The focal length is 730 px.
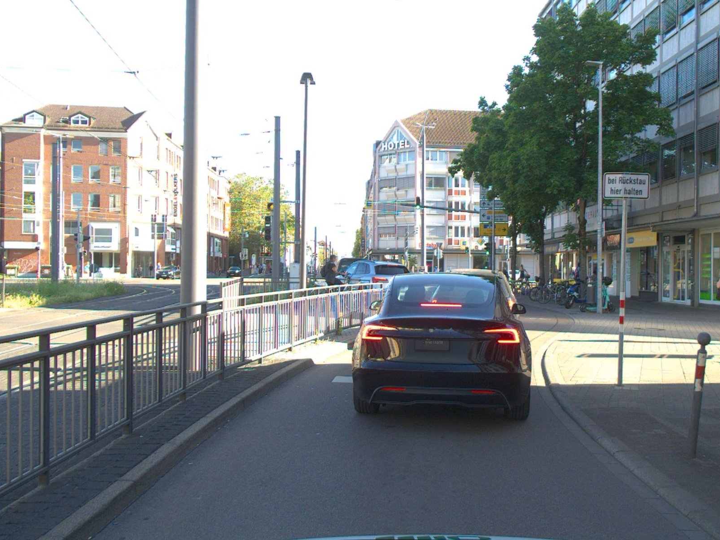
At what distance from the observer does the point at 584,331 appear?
56.3ft

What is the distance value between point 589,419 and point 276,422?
123 inches

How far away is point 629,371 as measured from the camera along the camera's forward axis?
34.3ft

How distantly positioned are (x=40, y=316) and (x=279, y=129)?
1023 cm

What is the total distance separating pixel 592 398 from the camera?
842cm

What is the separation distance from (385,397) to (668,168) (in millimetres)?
28988

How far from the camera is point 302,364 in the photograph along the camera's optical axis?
10654 millimetres

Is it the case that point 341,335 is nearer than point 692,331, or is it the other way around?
point 341,335

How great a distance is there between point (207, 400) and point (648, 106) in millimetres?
24359

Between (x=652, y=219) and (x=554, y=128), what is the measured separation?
9388 mm

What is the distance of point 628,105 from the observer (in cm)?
2732

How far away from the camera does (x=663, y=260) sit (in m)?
32.2

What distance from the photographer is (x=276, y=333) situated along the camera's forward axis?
10984 millimetres

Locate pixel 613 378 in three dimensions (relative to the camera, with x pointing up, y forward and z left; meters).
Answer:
(-1.43, 9.87, -3.49)

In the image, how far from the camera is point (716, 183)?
2733cm

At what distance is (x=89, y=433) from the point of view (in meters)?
5.27

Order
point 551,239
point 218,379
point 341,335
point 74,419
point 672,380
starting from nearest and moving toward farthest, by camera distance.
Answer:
point 74,419, point 218,379, point 672,380, point 341,335, point 551,239

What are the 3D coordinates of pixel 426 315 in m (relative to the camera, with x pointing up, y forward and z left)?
(-0.41, 6.87, -0.63)

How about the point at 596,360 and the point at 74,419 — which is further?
the point at 596,360

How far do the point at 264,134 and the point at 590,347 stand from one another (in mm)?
15813

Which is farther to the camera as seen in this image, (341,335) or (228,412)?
(341,335)

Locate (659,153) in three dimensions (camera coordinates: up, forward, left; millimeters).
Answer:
(5061, 32564, -13666)

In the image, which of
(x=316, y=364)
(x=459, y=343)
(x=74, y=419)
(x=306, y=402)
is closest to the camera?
(x=74, y=419)
